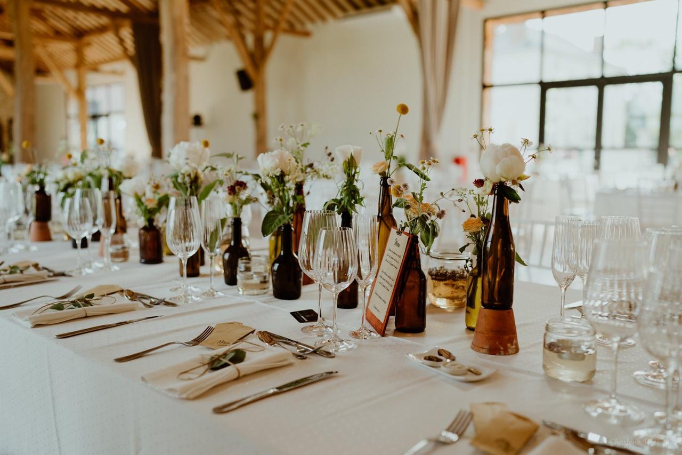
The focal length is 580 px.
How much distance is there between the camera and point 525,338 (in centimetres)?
129

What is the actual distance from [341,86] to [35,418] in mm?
9774

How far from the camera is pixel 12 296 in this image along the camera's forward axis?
160cm

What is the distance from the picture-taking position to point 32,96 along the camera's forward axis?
8258mm

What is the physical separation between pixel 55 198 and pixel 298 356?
9.89 ft

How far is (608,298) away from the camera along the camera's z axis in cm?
88

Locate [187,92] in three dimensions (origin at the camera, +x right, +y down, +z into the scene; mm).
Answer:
(-1862, -1639, 7066)

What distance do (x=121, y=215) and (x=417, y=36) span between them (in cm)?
635

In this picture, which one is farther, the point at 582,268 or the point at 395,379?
the point at 582,268

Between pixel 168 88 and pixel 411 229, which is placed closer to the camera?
pixel 411 229

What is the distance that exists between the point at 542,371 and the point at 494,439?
0.34 metres

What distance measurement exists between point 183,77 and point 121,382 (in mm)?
6498

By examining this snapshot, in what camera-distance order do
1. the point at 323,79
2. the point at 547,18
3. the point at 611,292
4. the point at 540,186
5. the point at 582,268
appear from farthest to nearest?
the point at 323,79 → the point at 547,18 → the point at 540,186 → the point at 582,268 → the point at 611,292

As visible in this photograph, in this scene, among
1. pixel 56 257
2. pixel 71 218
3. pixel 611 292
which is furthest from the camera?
pixel 56 257

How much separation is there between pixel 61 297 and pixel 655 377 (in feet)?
4.60

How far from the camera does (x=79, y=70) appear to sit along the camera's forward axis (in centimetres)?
1380

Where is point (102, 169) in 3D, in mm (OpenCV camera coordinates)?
(-1034, -251, 2523)

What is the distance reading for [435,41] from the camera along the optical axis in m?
7.42

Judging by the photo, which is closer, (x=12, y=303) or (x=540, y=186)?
(x=12, y=303)

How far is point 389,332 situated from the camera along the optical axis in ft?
4.30

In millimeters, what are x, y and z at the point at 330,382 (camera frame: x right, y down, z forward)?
(-19, 265, 999)

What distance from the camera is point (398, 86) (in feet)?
31.5

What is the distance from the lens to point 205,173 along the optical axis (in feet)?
6.63
